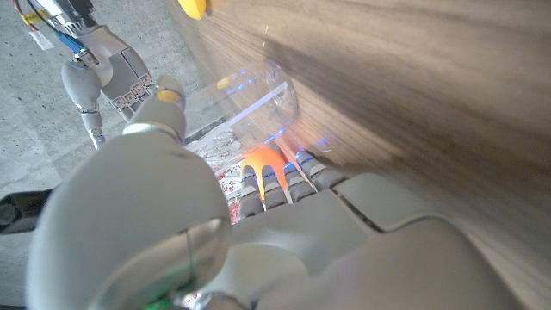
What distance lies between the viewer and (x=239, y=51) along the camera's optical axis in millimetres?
224

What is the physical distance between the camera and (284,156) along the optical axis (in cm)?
28.6

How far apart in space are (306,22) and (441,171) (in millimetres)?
91

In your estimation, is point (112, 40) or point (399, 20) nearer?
point (399, 20)

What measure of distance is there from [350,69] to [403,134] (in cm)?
3.7

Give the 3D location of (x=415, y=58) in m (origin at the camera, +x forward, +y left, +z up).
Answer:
(0.066, -0.049, 0.031)

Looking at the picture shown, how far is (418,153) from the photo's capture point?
83mm

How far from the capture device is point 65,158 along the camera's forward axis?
85.2 centimetres

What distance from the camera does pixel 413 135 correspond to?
0.08 meters

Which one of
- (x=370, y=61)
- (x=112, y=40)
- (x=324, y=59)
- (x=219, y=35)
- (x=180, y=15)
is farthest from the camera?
(x=180, y=15)

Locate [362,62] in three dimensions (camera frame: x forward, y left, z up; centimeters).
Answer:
(8.5, -4.0, 3.9)

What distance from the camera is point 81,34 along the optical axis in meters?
0.27

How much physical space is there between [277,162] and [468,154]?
0.718ft

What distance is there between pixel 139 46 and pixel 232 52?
757mm

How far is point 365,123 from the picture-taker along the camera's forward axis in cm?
10.3

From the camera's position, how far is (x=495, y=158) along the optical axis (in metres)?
0.06

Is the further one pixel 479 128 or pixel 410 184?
pixel 410 184

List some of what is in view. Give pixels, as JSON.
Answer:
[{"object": "clear spray bottle", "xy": [250, 108]}]
